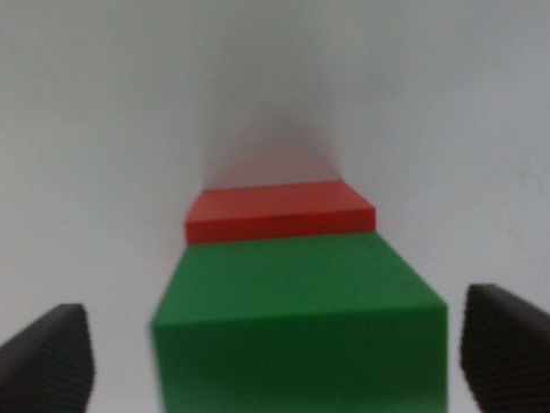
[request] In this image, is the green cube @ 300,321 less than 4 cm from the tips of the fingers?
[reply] yes
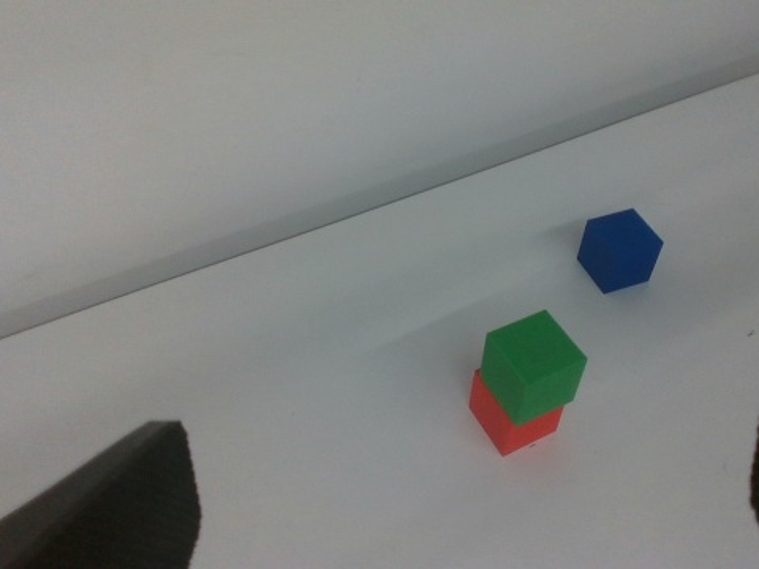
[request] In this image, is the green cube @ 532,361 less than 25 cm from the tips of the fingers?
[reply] no
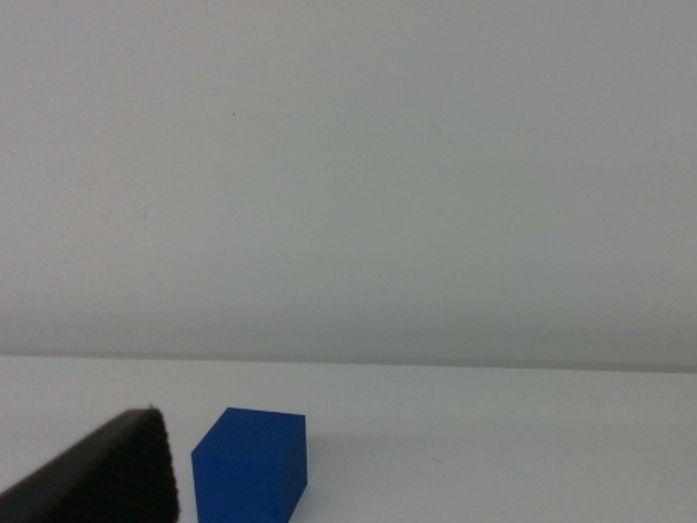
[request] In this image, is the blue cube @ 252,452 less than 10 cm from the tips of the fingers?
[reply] no
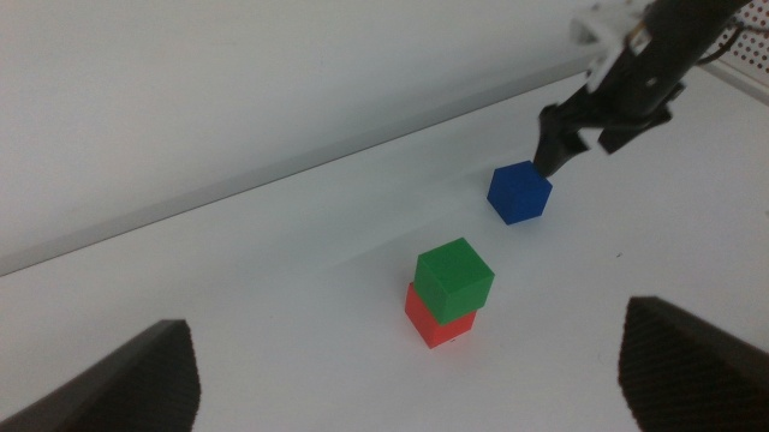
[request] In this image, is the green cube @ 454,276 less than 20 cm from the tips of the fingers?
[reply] no
